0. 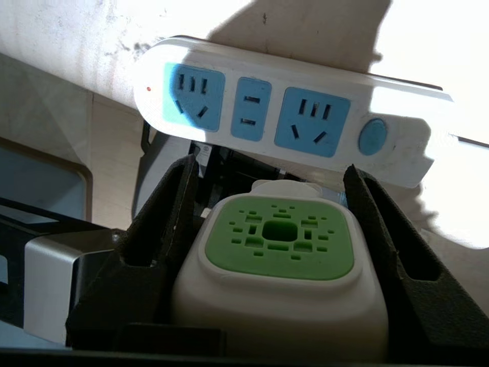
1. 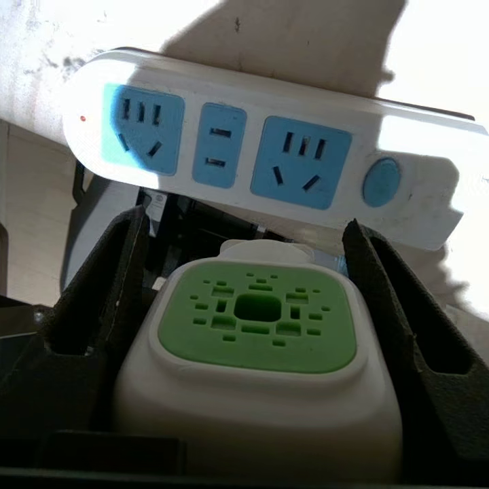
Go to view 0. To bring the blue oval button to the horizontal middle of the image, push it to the left.
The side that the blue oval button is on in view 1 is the right.
